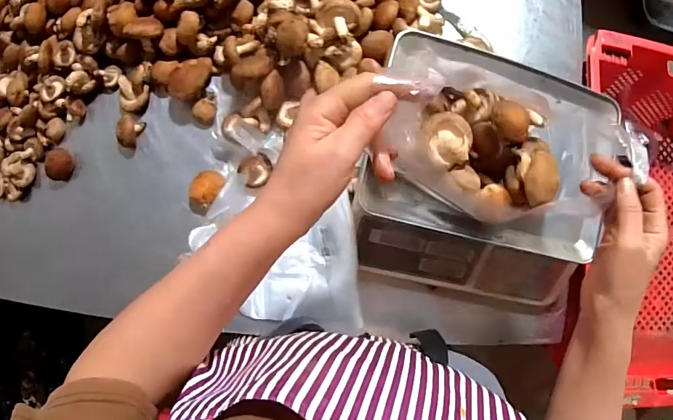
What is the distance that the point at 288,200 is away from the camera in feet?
1.011

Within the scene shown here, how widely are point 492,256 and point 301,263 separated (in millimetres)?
266

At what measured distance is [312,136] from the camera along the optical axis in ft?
0.999

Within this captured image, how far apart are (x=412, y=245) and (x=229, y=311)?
30.5 cm

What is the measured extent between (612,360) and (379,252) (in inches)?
13.47

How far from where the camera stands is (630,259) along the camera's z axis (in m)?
0.296

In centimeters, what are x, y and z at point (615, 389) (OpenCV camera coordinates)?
(24.6, 16.1, 31.9)

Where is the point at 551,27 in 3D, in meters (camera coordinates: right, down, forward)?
(0.348, -0.317, 0.643)

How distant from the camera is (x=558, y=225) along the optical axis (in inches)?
20.75

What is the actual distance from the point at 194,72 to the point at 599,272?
1.811 feet

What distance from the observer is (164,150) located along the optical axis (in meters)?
0.643

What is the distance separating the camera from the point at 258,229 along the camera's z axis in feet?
1.026

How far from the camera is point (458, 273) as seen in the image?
1.969ft

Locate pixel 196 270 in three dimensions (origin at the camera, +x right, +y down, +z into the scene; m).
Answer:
(-0.106, 0.043, 0.320)

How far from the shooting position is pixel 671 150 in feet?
2.761

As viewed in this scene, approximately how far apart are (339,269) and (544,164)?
0.300 meters

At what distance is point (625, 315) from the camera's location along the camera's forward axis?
12.08 inches
